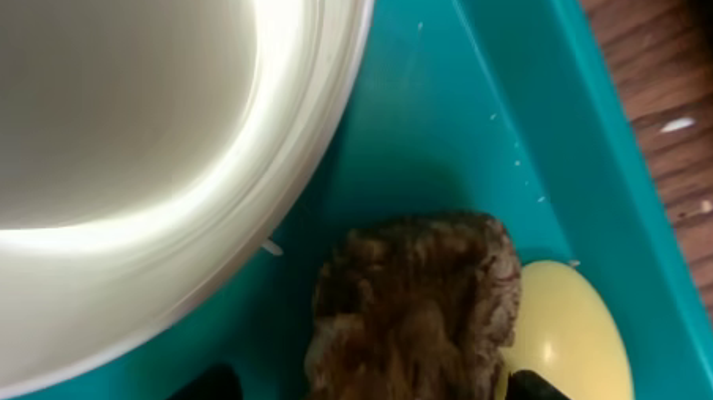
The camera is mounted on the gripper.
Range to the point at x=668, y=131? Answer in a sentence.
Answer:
The point at x=668, y=131 sits about 11.3 centimetres away.
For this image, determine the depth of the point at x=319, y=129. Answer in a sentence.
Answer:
It's about 6.1 centimetres away.
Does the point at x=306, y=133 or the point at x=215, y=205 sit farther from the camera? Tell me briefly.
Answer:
the point at x=215, y=205
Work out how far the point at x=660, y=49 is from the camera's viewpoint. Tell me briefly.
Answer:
Roughly 11.2 centimetres from the viewpoint.
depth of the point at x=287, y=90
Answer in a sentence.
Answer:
I'd estimate 9.8 centimetres.
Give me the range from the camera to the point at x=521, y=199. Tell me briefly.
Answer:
Somewhere near 11.0 centimetres.
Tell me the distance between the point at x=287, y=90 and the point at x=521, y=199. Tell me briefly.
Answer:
5.4 centimetres
